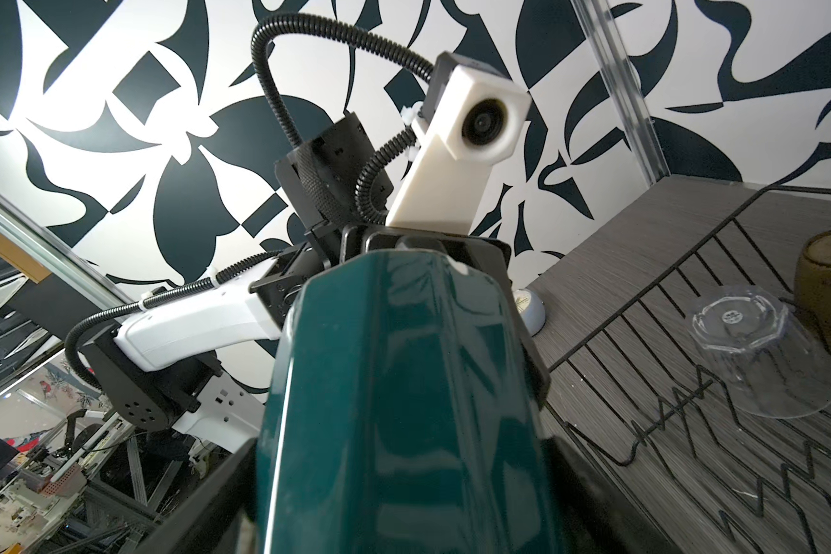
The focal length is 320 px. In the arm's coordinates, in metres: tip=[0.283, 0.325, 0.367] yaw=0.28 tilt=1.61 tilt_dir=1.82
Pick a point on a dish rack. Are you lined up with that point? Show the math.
Dish rack: at (785, 483)
Spot straight below the gripper: (400, 452)
Error right in the image ≈ 0.155 m
Error up in the image ≈ 0.111 m, after correcting for the viewing angle (in raw pixels, the point is below the landing spot)
Image right, in the arm's axes = (cos(yaw), sin(yaw)) = (cos(0.28), sin(0.28)) = (0.961, 0.276)
Image up, in the arm's axes = (-sin(yaw), cos(yaw)) = (-0.276, 0.961)
Move = error right × image right + error up × image up = 0.155 × (0.961, 0.276) + 0.111 × (-0.276, 0.961) = (0.118, 0.149) m
New position = tip + move = (0.283, 0.325) + (0.118, 0.149) = (0.401, 0.474) m
Length of the move = √(0.118² + 0.149²) = 0.190 m
Lined up (within 0.02 m)? 0.190 ≥ 0.02, so no
